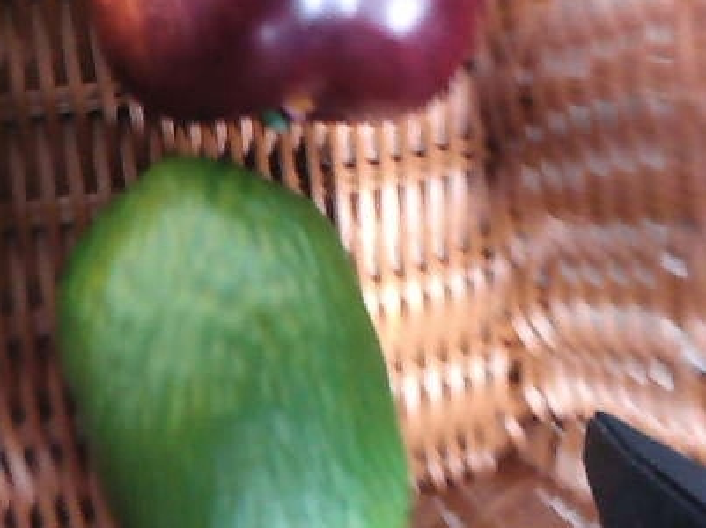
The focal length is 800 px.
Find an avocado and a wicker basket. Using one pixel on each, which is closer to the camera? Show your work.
Avocado: pixel (236, 395), depth ~ 11.8 cm
Wicker basket: pixel (632, 176), depth ~ 14.9 cm
Compare the depths: 11.8 < 14.9
Closer: avocado
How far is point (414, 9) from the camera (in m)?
0.119
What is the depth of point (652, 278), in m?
0.149
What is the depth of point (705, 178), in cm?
13.7
